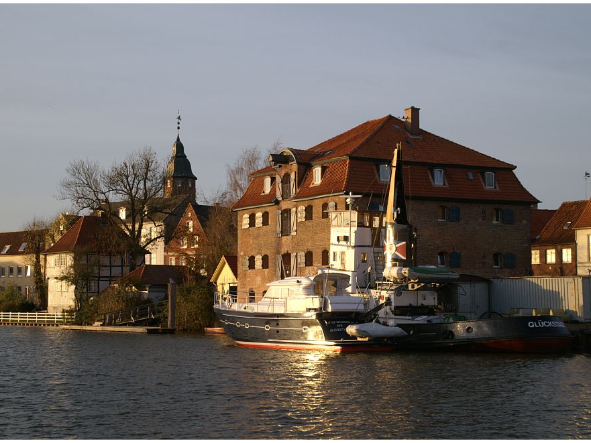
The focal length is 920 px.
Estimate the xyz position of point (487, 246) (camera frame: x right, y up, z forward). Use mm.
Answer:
(12438, -1653, 59343)

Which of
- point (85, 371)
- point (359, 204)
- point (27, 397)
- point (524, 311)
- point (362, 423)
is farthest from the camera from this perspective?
point (359, 204)

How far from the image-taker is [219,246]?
76829mm

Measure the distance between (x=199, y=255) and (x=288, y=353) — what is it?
34.7 metres

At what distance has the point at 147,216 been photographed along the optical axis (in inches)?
3065

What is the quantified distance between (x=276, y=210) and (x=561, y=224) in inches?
1083

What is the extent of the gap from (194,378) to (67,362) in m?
9.88

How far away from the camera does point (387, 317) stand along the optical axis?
1713 inches

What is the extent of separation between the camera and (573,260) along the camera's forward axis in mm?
73193

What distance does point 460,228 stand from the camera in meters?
58.7

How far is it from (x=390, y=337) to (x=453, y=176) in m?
21.2

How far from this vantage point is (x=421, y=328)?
4205 cm

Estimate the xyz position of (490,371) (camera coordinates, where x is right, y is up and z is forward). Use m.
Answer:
(7.17, -5.54, 33.73)

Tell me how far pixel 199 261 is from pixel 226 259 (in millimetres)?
7011

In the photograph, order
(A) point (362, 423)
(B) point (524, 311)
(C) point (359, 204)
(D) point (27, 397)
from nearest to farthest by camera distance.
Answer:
(A) point (362, 423) < (D) point (27, 397) < (B) point (524, 311) < (C) point (359, 204)

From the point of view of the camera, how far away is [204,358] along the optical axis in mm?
41948

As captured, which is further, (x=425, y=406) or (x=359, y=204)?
(x=359, y=204)

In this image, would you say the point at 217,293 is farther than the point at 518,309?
Yes

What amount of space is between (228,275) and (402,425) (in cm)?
4795

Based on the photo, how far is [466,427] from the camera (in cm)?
2258

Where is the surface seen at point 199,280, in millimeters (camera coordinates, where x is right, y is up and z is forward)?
(-7816, -4810, 74645)

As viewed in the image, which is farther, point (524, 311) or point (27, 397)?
point (524, 311)

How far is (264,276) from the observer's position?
63.8 meters
